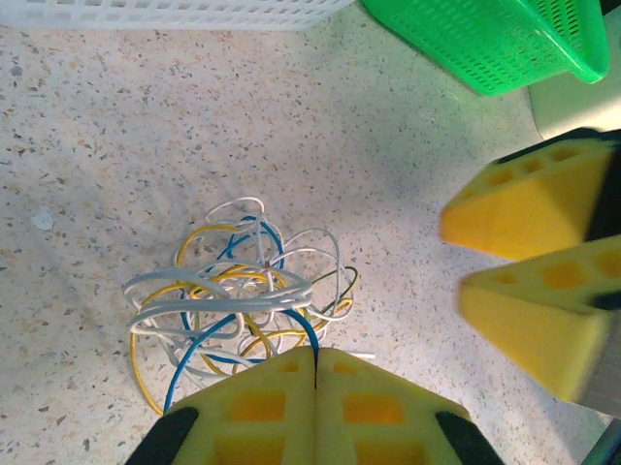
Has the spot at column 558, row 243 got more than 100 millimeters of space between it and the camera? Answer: yes
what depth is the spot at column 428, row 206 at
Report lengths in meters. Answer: The spot at column 428, row 206 sits about 0.305 meters away.
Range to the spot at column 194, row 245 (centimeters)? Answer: Approximately 19.4 centimeters.
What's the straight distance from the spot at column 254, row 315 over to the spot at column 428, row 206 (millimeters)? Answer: Close to 175 millimeters.
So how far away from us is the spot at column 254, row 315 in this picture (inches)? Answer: Its depth is about 7.9 inches.
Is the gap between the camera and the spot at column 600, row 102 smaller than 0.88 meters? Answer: yes
